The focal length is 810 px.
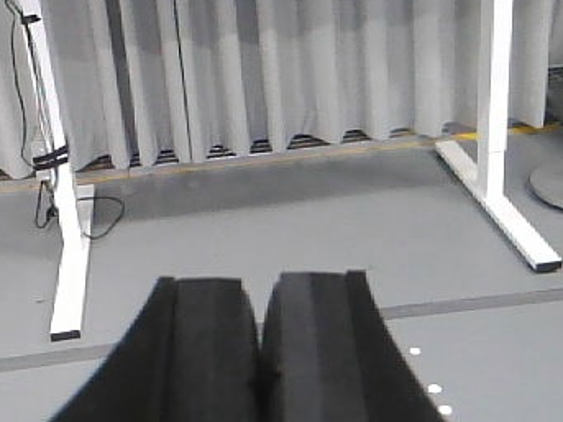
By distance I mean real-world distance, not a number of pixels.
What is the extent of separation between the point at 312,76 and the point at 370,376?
2273mm

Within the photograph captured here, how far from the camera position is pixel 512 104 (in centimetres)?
246.4

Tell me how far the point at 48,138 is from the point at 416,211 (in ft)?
3.041

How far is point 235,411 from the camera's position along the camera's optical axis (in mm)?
96

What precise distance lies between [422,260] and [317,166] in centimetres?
56.2

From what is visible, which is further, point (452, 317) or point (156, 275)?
point (156, 275)

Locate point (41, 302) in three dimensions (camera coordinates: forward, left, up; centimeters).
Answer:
(180.5, 52.7, -20.1)

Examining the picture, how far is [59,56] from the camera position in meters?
2.189

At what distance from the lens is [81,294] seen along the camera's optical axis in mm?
1806

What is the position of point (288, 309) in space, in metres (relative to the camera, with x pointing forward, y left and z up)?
(0.110, -0.001, -0.013)

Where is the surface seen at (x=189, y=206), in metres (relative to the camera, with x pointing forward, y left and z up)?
(2.181, 0.247, 0.013)

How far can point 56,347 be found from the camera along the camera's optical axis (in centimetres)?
166.2

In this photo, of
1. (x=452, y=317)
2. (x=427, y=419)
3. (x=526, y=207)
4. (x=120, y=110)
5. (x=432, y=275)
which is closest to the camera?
(x=427, y=419)

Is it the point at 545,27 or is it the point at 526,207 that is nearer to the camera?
the point at 526,207

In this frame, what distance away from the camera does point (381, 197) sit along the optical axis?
2163mm

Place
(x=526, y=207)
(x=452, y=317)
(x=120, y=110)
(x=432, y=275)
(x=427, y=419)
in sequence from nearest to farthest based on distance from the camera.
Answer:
(x=427, y=419) < (x=452, y=317) < (x=432, y=275) < (x=526, y=207) < (x=120, y=110)

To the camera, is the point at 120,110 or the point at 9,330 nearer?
the point at 9,330

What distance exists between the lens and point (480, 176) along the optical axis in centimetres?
208.7

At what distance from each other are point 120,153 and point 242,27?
0.502 metres

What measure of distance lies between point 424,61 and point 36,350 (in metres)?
1.335

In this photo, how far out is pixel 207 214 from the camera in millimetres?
2138

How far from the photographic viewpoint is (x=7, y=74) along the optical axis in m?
2.201

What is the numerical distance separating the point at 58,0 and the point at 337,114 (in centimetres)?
84.8
